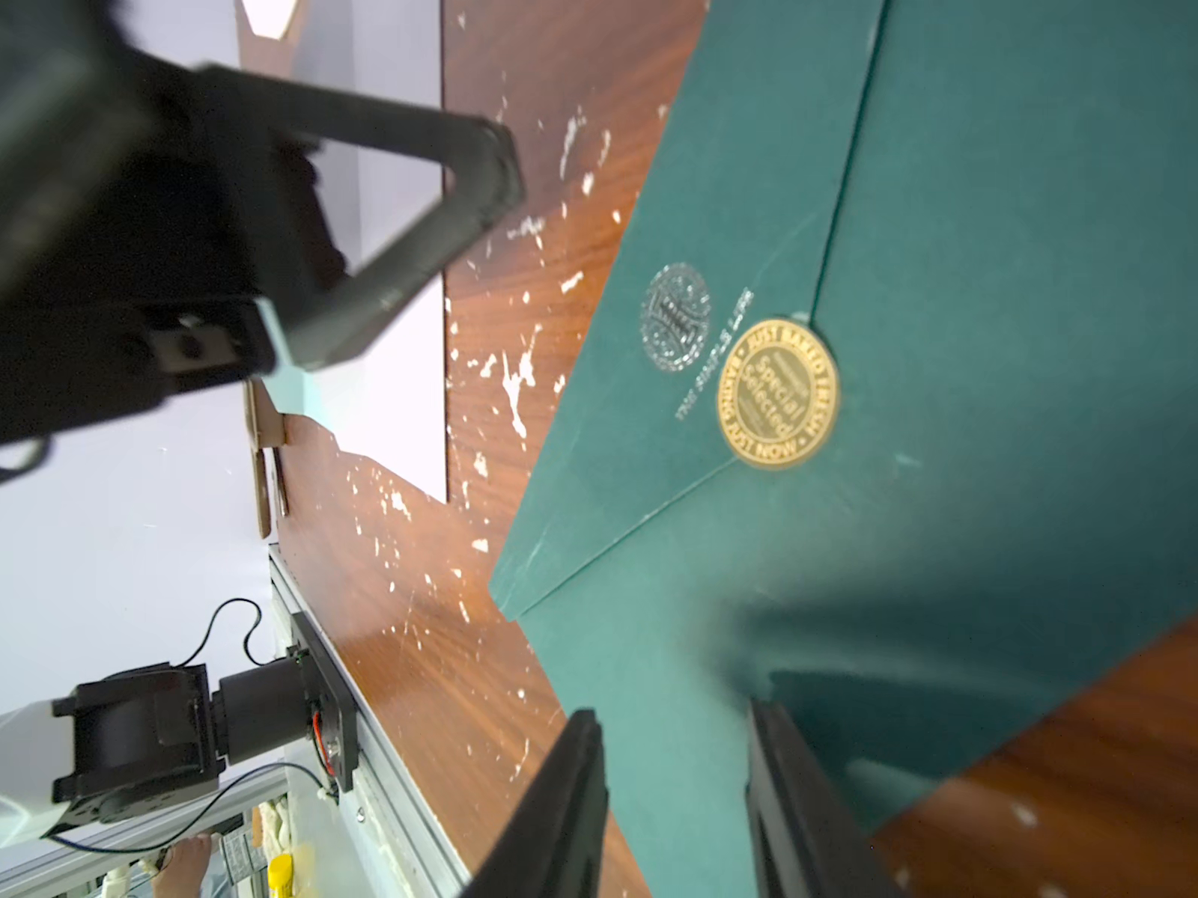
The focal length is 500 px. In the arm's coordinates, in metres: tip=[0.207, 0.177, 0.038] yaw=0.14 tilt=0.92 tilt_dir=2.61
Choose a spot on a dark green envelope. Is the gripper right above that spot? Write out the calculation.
Dark green envelope: at (1053, 222)
Going straight down, the gripper lands at: (727, 702)
Gap right in the picture ≈ 0.059 m
Gap up in the picture ≈ 0.077 m
Picture right, in the arm's axes = (cos(yaw), sin(yaw)) = (cos(0.14), sin(0.14)) = (0.990, 0.140)
Picture up, in the arm's axes = (-sin(yaw), cos(yaw)) = (-0.140, 0.990)
Move = gap right × picture right + gap up × picture up = 0.059 × (0.990, 0.140) + 0.077 × (-0.140, 0.990) = (0.048, 0.084) m
New position = tip + move = (0.207, 0.177) + (0.048, 0.084) = (0.255, 0.261) m
Length of the move = √(0.048² + 0.084²) = 0.097 m
Lined up (within 0.02 m)? 0.097 ≥ 0.02, so no
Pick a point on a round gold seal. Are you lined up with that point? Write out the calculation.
Round gold seal: at (779, 394)
Going straight down, the gripper lands at: (727, 702)
Gap right in the picture ≈ 0.017 m
Gap up in the picture ≈ 0.060 m
Picture right, in the arm's axes = (cos(yaw), sin(yaw)) = (cos(0.14), sin(0.14)) = (0.990, 0.140)
Picture up, in the arm's axes = (-sin(yaw), cos(yaw)) = (-0.140, 0.990)
Move = gap right × picture right + gap up × picture up = 0.017 × (0.990, 0.140) + 0.060 × (-0.140, 0.990) = (0.008, 0.062) m
New position = tip + move = (0.207, 0.177) + (0.008, 0.062) = (0.215, 0.239) m
Length of the move = √(0.008² + 0.062²) = 0.063 m
Lined up (within 0.02 m)? 0.063 ≥ 0.02, so no
